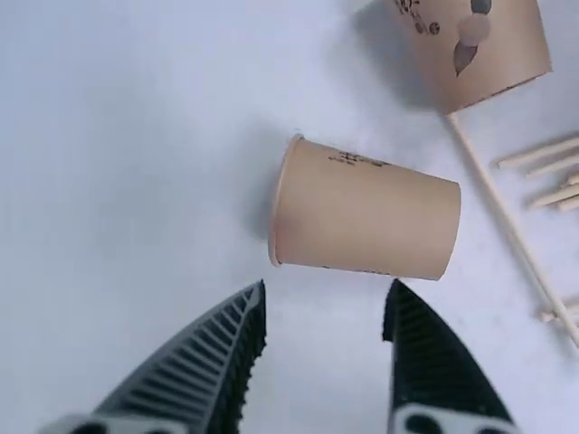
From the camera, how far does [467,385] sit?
85 mm

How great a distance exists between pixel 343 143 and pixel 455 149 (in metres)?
0.064

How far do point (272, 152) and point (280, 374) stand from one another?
5.74 inches

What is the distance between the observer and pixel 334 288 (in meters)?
0.256

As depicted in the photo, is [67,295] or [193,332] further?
[67,295]

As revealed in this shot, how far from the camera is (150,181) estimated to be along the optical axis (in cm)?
29.1

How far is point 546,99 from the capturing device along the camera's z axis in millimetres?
221

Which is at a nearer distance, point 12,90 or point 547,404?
point 547,404

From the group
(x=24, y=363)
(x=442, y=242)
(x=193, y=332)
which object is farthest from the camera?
(x=24, y=363)

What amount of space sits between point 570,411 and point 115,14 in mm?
386

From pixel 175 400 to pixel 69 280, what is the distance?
0.894 ft

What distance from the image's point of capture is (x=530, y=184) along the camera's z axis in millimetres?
224

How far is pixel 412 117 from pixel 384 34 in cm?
5.3

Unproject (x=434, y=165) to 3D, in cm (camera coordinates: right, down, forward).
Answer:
(8.4, -3.0, 23.7)

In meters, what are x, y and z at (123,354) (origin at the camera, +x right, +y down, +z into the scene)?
(-0.122, 0.101, 0.302)

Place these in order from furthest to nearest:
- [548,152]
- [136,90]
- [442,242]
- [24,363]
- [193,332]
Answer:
[24,363]
[136,90]
[548,152]
[442,242]
[193,332]

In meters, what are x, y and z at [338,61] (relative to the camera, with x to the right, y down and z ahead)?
(0.030, -0.096, 0.252)

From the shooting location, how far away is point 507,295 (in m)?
0.229

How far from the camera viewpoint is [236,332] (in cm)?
10.5

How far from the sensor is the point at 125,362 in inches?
11.91

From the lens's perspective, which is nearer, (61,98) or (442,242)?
(442,242)

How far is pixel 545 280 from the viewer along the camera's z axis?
0.723 ft

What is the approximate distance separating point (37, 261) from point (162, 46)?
0.629 feet
